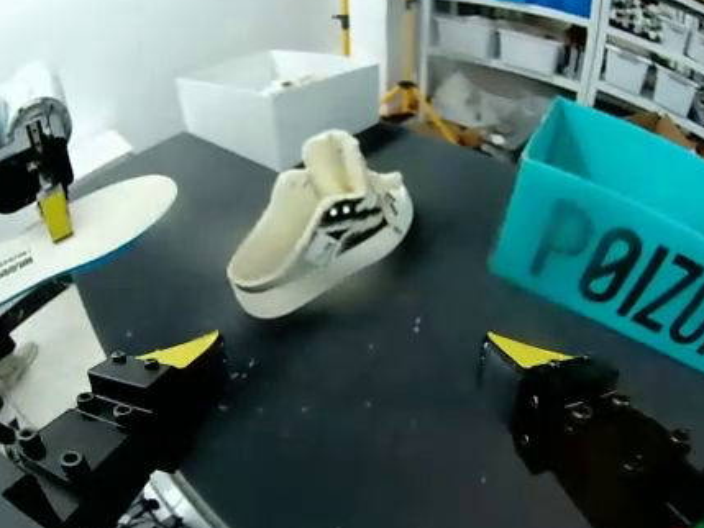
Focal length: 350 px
For a person standing where the camera is and facing the same way, which hand, right or left, is nearer to the teal shoebox? Answer: right
Want the teal shoebox closer to the image centre? Push it from which side, left or right? Answer: right
